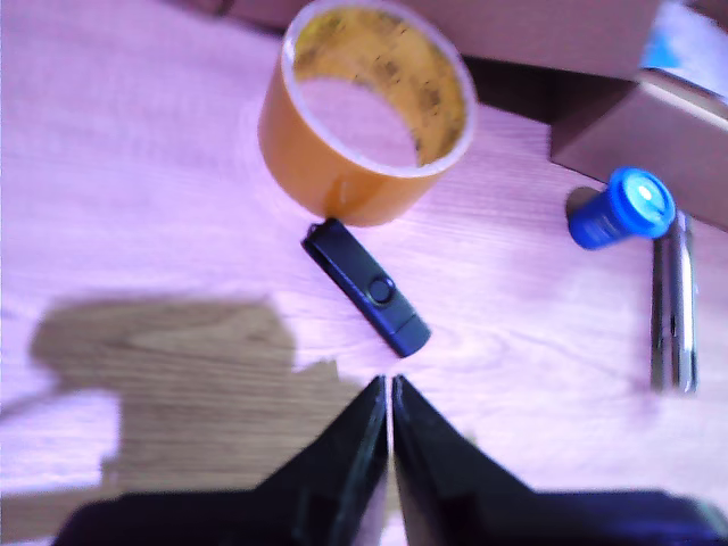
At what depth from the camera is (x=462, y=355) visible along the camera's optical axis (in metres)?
0.243

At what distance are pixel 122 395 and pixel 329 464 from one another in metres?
0.130

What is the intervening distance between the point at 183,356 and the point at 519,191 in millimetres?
195

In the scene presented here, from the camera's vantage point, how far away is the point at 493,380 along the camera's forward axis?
0.246 metres

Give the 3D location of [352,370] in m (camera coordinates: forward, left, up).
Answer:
(0.221, 0.011, -0.037)

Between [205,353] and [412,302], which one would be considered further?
[412,302]

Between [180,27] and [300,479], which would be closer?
[300,479]

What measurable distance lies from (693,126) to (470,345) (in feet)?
0.500

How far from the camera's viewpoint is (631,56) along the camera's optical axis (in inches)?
8.89

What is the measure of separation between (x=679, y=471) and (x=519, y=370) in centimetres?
10.6

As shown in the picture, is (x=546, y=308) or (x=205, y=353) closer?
(x=205, y=353)

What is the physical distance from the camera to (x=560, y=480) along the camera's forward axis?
0.243 metres

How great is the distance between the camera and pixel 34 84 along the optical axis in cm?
20.8

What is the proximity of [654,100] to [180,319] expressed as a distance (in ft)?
0.764

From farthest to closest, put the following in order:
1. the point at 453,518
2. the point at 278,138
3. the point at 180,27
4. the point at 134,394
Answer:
the point at 180,27
the point at 278,138
the point at 134,394
the point at 453,518

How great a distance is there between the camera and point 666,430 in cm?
27.5

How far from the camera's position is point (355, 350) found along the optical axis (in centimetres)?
22.4

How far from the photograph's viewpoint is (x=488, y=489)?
79 millimetres

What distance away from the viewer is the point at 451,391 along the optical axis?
0.236 meters

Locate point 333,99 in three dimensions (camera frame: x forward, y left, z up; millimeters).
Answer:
(256, 21, 92)

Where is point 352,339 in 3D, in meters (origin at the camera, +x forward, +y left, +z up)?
(0.225, 0.011, -0.025)

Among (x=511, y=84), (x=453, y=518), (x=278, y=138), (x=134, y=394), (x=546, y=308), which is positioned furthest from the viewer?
(x=511, y=84)

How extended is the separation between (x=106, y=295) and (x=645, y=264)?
0.936 feet
